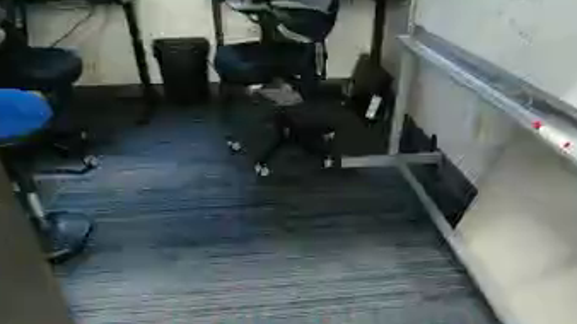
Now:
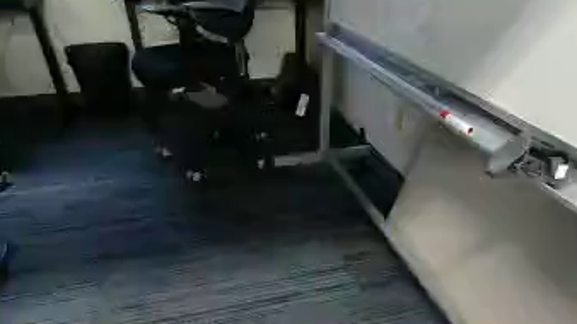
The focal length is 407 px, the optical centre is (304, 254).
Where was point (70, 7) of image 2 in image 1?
[161, 3]
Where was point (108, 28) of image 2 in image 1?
[194, 24]
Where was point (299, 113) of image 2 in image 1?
[369, 115]
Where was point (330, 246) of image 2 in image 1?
[393, 252]
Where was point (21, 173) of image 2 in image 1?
[105, 156]
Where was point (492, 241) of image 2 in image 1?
[574, 264]
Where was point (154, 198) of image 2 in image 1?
[223, 190]
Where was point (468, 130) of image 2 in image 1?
[564, 145]
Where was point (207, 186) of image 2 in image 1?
[275, 182]
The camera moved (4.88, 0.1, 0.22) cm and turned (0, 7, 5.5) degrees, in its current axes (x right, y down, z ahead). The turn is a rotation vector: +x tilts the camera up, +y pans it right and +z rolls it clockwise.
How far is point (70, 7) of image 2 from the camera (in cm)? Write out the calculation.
In image 1: (161, 3)
Lens distortion: small
With the camera's turn undone = (161, 3) rotated by (0, -7, -5.5) degrees = (77, 7)
Disparity in x = 77 - 70 = 7 px, too small to triangulate
Depth by eye ≈ 256.7 cm
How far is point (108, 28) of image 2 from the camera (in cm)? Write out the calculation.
In image 1: (194, 24)
Lens distortion: small
With the camera's turn undone = (194, 24) rotated by (0, -7, -5.5) degrees = (116, 28)
Disparity in x = 116 - 108 = 8 px, too small to triangulate
Depth by eye ≈ 269.5 cm
